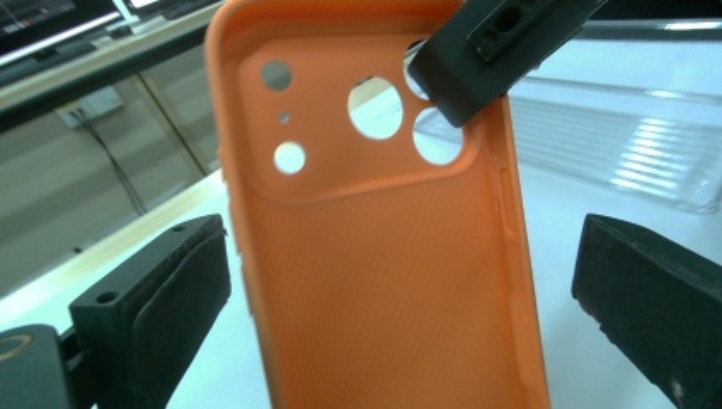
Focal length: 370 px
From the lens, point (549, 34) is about 7.5 cm away.
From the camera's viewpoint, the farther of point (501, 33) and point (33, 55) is point (33, 55).
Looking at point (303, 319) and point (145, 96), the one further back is point (145, 96).
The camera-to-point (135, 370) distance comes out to 6.8 cm.
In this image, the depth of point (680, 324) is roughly 7.3 cm.
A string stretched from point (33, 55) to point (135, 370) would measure 176.8 cm.
